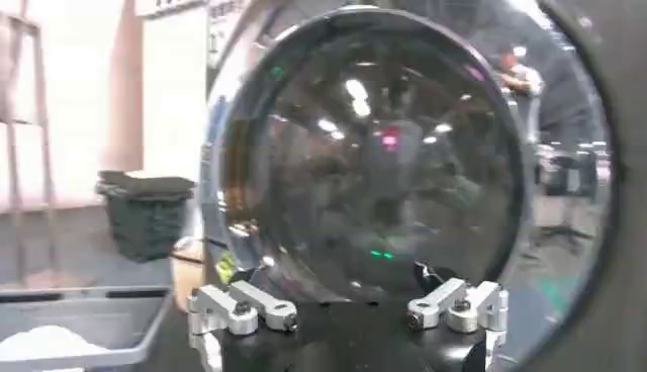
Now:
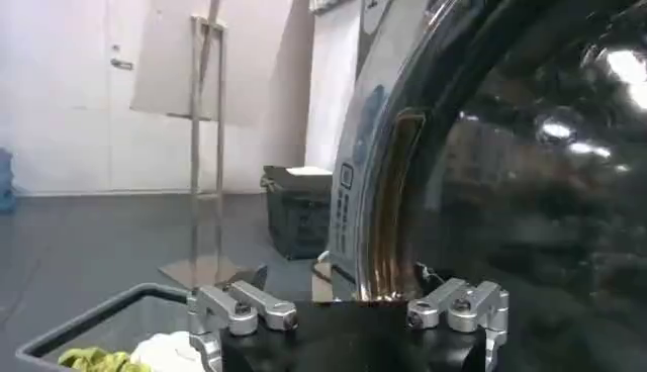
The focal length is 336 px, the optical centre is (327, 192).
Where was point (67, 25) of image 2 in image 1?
out of view
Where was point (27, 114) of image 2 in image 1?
out of view
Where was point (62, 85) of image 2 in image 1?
out of view
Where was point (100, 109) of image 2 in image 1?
out of view
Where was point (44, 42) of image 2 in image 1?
out of view
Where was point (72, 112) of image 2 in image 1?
out of view
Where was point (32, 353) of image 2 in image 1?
out of view
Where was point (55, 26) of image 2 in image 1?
out of view
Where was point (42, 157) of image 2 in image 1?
out of view
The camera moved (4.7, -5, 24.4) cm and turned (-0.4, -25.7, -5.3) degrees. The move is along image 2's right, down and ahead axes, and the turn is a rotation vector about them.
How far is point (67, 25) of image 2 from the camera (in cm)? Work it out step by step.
Same point in image 1: out of view, so can't triangulate
Depth ≈ 254.1 cm
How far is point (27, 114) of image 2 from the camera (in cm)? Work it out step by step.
Same point in image 1: out of view, so can't triangulate
Depth ≈ 248.0 cm
